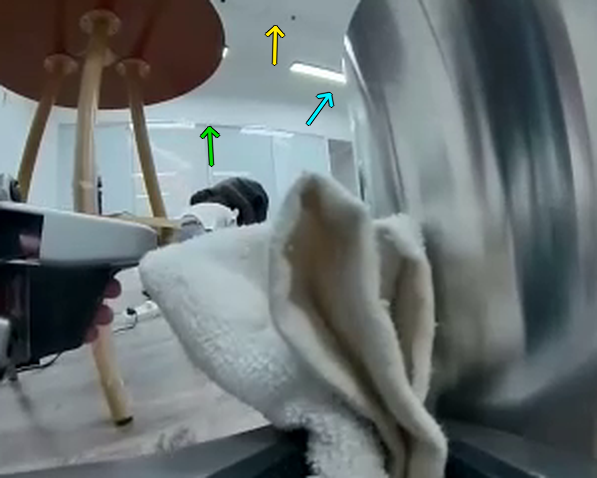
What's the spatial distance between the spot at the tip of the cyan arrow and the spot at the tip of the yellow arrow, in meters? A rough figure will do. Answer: 1.7
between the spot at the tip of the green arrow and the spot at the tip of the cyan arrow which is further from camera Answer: spot at the tip of the cyan arrow
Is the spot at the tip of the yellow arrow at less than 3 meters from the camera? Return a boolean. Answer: False
